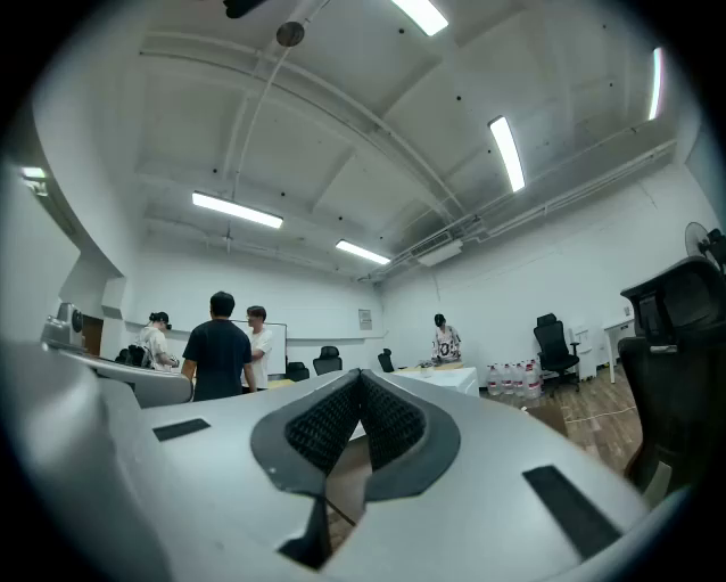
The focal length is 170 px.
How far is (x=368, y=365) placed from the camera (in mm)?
4437

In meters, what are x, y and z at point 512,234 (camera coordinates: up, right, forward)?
(1.155, 3.058, 2.758)

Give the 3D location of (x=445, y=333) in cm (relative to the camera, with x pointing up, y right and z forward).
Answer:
(-80.2, 156.2, 303.4)

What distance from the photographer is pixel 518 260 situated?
2659 mm

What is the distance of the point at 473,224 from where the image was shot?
2888 millimetres

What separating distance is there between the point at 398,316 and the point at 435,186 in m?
3.348

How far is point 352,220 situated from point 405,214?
1088 millimetres

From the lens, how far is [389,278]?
17.240 feet

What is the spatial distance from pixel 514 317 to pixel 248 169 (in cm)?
513.9

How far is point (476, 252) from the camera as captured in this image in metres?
3.361

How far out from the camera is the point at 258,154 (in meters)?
1.773

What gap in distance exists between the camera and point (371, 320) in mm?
4924

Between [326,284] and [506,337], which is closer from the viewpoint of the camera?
[506,337]

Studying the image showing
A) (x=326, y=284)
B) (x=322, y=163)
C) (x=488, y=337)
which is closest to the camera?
(x=322, y=163)

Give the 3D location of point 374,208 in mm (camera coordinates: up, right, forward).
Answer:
(1556, 226, 3070)

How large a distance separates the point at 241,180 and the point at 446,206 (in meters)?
3.743

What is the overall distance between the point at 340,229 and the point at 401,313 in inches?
109.20

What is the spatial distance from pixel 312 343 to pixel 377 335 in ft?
6.408

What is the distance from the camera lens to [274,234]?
3165 millimetres

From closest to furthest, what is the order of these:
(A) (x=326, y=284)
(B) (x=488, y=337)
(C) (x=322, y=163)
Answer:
1. (C) (x=322, y=163)
2. (B) (x=488, y=337)
3. (A) (x=326, y=284)

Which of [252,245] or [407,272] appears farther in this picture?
[407,272]

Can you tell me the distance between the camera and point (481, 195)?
2.849m

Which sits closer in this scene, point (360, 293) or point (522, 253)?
point (522, 253)
